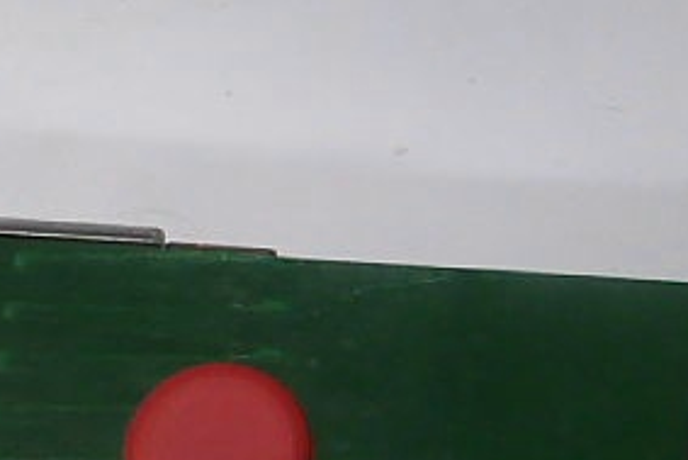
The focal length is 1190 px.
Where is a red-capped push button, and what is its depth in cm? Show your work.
Position in the image: (217, 456)
Endpoints: (125, 456), (312, 456)
Apparent size = 312 − 125 = 187 px
Real size ≈ 4.2 cm
Distance from the camera = focal length × real size ÷ apparent size = 1190 × 4.2 ÷ 187 = 26.7 cm
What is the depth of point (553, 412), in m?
0.322
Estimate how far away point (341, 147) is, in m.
0.442
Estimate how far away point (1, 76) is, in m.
0.457
